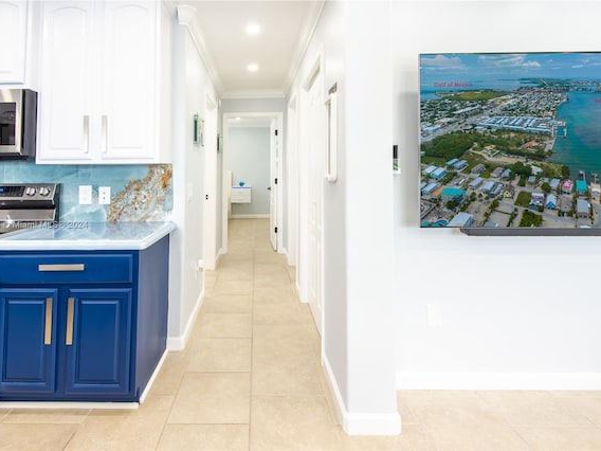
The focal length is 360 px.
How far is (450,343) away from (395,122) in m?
1.36

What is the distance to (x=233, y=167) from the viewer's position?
9952mm

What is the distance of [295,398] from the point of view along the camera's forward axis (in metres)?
2.04

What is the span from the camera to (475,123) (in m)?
1.97

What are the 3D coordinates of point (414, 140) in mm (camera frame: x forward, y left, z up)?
(2087, -658, 494)

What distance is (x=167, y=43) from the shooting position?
2.45 metres

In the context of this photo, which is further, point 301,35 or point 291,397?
point 301,35

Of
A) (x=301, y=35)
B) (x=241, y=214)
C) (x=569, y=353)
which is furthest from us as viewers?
(x=241, y=214)

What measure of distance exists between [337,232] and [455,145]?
80 cm

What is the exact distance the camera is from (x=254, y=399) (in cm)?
202

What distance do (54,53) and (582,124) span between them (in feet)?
10.2

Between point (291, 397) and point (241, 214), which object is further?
point (241, 214)

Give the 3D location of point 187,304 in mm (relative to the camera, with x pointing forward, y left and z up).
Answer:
(2840, 905, -632)

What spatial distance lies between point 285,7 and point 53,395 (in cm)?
297

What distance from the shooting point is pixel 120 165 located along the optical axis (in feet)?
8.22

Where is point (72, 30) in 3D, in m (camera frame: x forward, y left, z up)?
(2.19, 1.43, 1.22)

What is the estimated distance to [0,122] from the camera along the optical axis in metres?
2.15

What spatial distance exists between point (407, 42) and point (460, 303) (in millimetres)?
1560

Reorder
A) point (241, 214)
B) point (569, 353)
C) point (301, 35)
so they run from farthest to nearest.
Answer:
point (241, 214) → point (301, 35) → point (569, 353)

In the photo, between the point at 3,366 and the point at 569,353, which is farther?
the point at 569,353

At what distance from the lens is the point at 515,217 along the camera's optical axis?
1994 millimetres

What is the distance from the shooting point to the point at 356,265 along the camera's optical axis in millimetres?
1740

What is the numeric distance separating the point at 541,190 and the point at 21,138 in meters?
3.05
